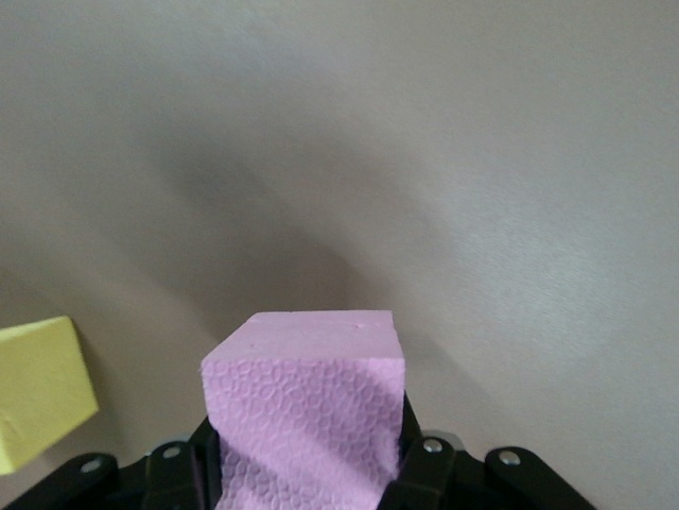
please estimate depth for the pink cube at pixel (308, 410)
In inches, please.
4.6 in.
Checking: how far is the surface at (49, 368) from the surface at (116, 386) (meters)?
0.038 m.
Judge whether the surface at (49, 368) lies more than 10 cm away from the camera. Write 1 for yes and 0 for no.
1
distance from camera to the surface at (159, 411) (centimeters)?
25.0 cm.
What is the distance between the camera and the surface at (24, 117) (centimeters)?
23.1 cm.
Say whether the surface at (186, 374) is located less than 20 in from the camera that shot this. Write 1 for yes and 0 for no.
1
